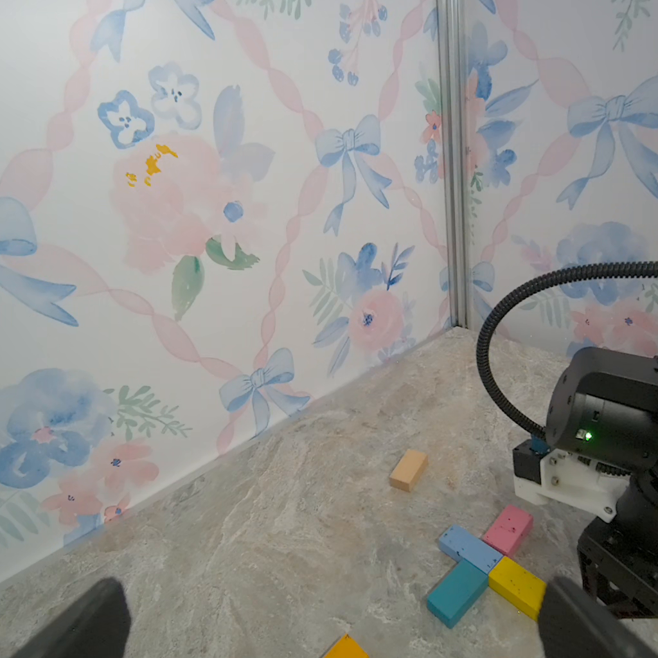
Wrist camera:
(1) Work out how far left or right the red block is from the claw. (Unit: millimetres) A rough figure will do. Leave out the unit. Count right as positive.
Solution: 193
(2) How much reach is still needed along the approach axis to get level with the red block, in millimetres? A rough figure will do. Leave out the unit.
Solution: 275
